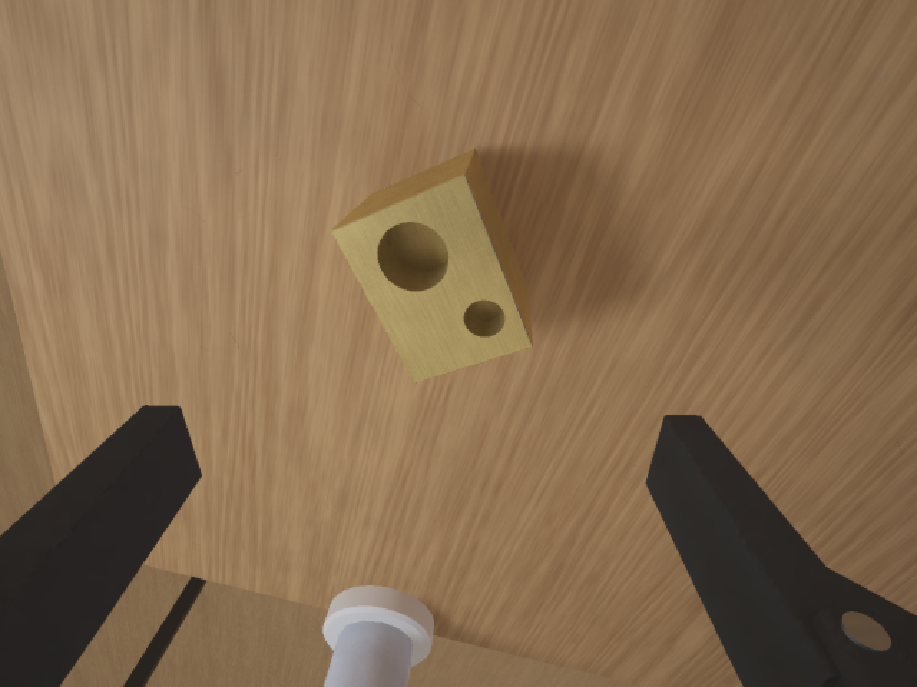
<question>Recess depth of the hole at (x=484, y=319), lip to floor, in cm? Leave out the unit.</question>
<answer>1.6</answer>
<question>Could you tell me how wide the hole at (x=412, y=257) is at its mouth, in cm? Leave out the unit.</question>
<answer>2.7</answer>
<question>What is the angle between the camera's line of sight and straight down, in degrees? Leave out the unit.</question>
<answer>30</answer>
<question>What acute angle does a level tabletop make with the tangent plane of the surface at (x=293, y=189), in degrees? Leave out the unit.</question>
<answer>0</answer>
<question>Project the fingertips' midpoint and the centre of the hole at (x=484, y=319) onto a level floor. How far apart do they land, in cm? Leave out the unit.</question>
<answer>1.8</answer>
